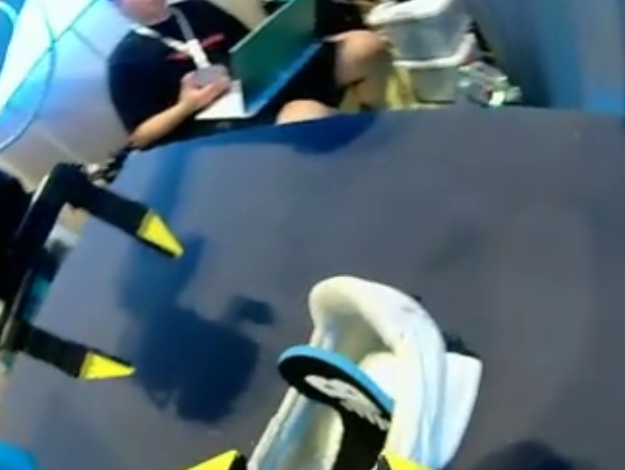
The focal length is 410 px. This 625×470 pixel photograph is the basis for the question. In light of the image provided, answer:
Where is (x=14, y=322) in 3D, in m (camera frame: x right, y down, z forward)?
(-0.197, 0.049, 0.214)

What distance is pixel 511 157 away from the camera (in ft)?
1.123

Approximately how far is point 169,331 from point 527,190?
0.407 meters

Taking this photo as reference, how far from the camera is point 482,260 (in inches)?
11.80

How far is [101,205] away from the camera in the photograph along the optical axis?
259 mm

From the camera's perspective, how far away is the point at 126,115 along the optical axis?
132.5cm

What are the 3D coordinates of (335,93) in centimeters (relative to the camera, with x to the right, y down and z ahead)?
(7.2, -45.2, 125.0)

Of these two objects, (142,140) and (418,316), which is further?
(142,140)

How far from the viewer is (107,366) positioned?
0.241 m

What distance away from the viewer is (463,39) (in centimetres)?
147.5

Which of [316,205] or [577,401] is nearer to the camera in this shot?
[577,401]

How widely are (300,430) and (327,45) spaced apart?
3.965ft

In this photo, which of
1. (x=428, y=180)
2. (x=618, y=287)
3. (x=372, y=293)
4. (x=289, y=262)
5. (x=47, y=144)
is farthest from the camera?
(x=47, y=144)

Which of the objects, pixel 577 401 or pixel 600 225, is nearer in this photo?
pixel 577 401

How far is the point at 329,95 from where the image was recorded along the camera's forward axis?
1.237 metres

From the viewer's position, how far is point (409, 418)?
174 millimetres

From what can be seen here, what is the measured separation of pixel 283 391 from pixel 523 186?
270 mm

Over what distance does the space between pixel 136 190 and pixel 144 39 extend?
786mm

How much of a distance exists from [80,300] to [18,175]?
157.4 centimetres

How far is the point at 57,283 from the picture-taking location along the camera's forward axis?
78.3 cm

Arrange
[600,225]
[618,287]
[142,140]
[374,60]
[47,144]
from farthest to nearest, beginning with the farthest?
[47,144], [142,140], [374,60], [600,225], [618,287]

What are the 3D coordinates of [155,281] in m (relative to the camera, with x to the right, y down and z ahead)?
(-0.215, 0.059, 0.532)

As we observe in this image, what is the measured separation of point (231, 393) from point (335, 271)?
148mm
